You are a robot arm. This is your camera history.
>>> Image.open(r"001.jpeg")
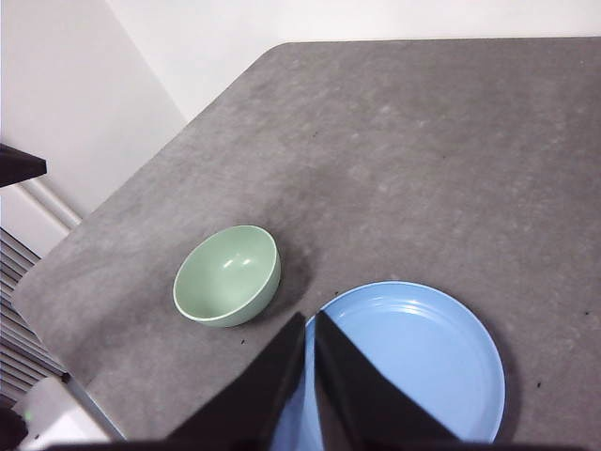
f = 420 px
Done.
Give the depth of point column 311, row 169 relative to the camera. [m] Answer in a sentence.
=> The distance between the lens and point column 311, row 169 is 0.653 m.
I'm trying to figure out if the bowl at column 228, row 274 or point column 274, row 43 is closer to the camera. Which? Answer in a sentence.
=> The bowl at column 228, row 274 and point column 274, row 43 differ in depth, and the closer of them is the bowl at column 228, row 274.
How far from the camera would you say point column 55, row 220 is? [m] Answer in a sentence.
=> The camera depth at point column 55, row 220 is 1.364 m.
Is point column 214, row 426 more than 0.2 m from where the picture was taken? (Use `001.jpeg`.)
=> no
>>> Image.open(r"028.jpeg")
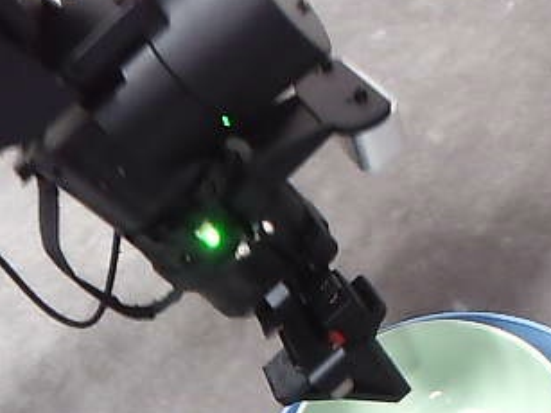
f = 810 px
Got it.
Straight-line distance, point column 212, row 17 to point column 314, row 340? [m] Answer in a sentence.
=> The distance from point column 212, row 17 to point column 314, row 340 is 0.137 m.
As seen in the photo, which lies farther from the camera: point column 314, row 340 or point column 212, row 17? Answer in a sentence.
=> Depth comparison of point column 314, row 340 and point column 212, row 17: the farther is point column 314, row 340.
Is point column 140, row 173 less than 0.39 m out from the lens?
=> yes
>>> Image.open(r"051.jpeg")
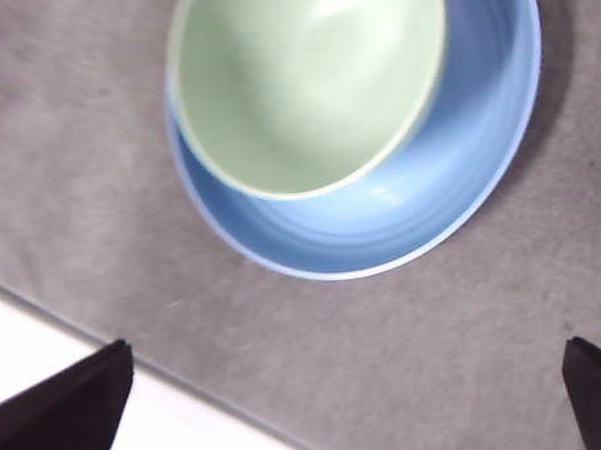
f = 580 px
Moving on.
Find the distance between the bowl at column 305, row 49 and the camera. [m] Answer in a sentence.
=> The range from the camera to the bowl at column 305, row 49 is 0.315 m.
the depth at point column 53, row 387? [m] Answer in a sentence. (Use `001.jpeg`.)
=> Point column 53, row 387 has a depth from the camera of 0.539 m.
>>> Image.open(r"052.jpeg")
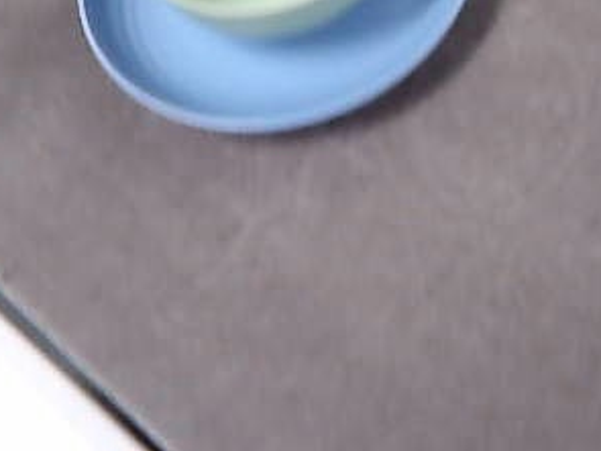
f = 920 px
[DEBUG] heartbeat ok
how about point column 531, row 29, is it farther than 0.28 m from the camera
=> yes
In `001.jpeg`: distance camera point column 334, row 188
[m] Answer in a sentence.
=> From where the picture was taken, point column 334, row 188 is about 0.605 m away.
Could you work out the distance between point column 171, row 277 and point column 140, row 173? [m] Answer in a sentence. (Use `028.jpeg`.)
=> In the real scene, point column 171, row 277 and point column 140, row 173 are separated by 0.053 m, point to point.
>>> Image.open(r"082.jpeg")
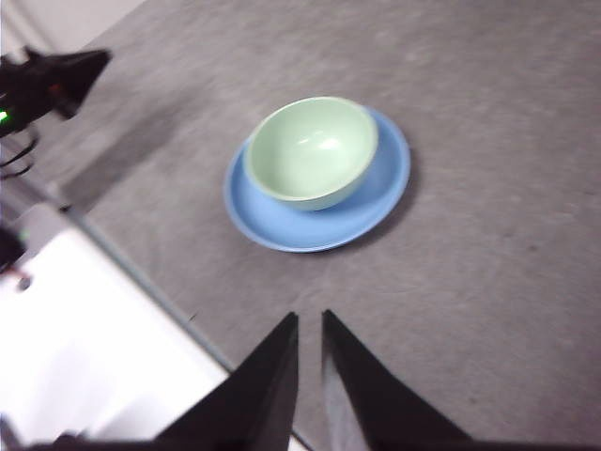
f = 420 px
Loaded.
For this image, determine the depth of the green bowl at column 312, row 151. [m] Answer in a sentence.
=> From the lens, the green bowl at column 312, row 151 is about 0.484 m away.
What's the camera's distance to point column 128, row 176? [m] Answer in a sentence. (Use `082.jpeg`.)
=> Looking through the camera, point column 128, row 176 is about 0.545 m away.
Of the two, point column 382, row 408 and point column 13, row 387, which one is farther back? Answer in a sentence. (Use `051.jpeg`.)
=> Depth comparison of point column 382, row 408 and point column 13, row 387: the farther is point column 13, row 387.
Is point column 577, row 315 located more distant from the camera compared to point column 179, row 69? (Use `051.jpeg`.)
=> no
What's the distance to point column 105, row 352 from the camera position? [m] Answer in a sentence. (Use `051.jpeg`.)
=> The camera sees point column 105, row 352 at a depth of 0.119 m.
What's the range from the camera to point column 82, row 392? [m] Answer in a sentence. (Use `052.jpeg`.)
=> The photo places point column 82, row 392 at a depth of 0.396 m.
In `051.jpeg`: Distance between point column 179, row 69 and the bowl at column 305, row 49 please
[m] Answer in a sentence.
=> Between point column 179, row 69 and the bowl at column 305, row 49, the distance is 0.069 m.
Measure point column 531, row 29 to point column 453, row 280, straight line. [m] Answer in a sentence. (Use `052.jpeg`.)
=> The 3D distance between point column 531, row 29 and point column 453, row 280 comes to 0.126 m.
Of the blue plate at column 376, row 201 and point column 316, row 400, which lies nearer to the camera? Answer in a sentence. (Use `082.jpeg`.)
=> From the camera's viewpoint, the closer of the blue plate at column 376, row 201 and point column 316, row 400 is point column 316, row 400.
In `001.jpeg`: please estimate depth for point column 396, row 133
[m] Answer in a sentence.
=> In camera coordinates, point column 396, row 133 has a depth of 0.637 m.
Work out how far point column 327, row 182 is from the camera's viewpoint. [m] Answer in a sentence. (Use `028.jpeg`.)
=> The z-distance from the camera to point column 327, row 182 is 0.569 m.
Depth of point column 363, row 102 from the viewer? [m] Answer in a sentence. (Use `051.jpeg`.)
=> From the lens, point column 363, row 102 is about 0.298 m away.
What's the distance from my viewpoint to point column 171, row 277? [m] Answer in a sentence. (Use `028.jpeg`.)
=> The depth of point column 171, row 277 is 0.314 m.
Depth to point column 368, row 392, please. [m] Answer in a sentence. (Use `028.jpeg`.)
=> Judging by eye, point column 368, row 392 is 0.341 m from the camera.
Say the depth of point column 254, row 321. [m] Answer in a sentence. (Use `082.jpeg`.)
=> From where the picture was taken, point column 254, row 321 is about 0.408 m away.
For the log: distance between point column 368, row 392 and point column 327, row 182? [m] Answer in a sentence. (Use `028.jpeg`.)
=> The distance of point column 368, row 392 from point column 327, row 182 is about 0.248 m.
